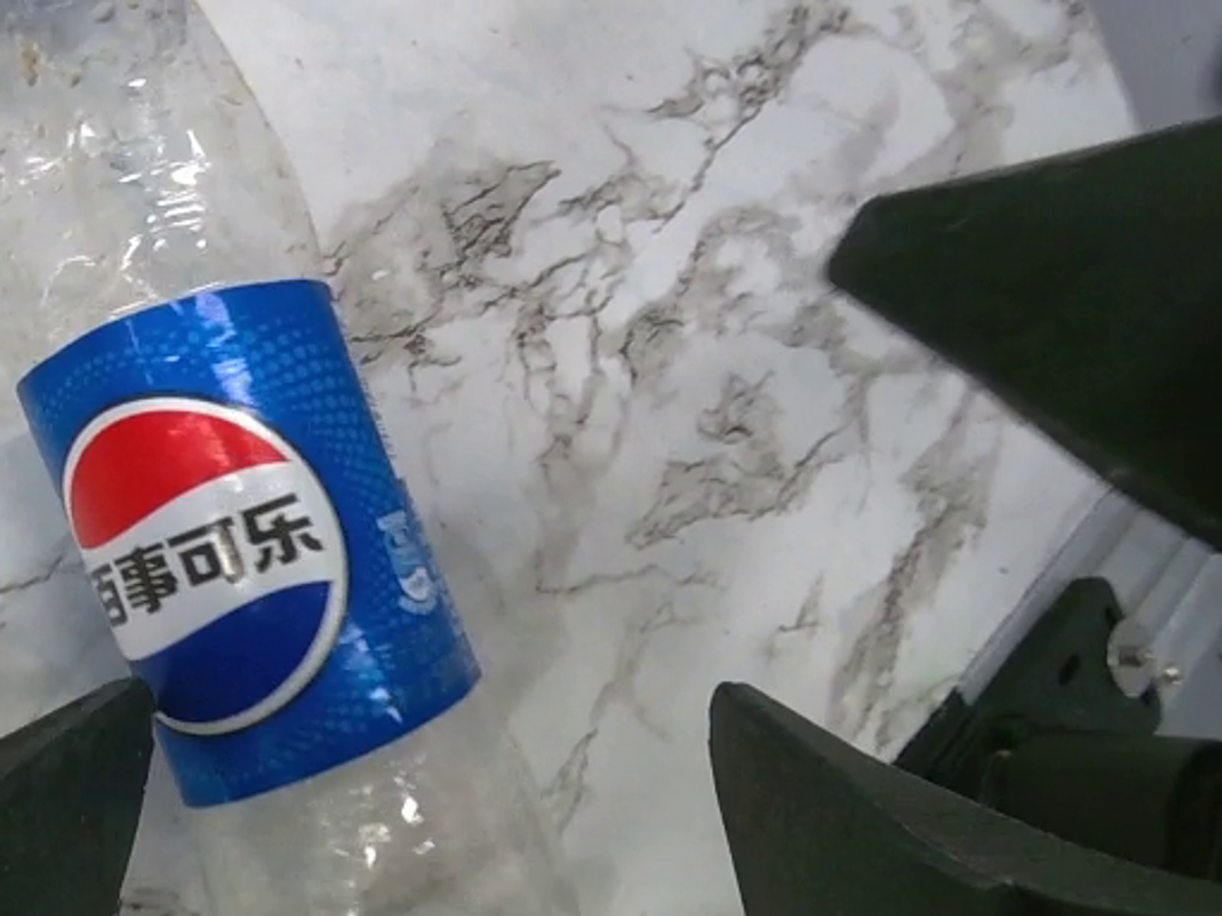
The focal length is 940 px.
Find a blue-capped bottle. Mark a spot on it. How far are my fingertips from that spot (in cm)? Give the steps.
Where the fingertips would meet: at (429, 704), depth ≈ 14.9 cm
Blue-capped bottle: at (137, 240), depth ≈ 14.7 cm
Ahead = object depth - fingertip depth = 14.7 - 14.9 = -0.2 cm
Right of the fingertips ≈ -4.6 cm
Down from the fingertips ≈ -7.3 cm
Distance = sqrt(ahead^2 + right^2 + down^2) = sqrt((-0.2)^2 + (-4.6)^2 + (-7.3)^2) = 8.6 cm
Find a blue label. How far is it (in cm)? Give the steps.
Pixel: (264, 575)
Edge pixels: (158, 306), (339, 764)
Span in the image = sqrt((339 - 158)^2 + (764 - 306)^2) = 492 px
True span ≈ 7.6 cm
Depth = focal length * true span / span in the image = 940 * 7.6 / 492 = 14.5 cm
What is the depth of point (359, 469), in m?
0.154
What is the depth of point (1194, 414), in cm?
12.8
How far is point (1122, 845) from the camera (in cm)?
25.8
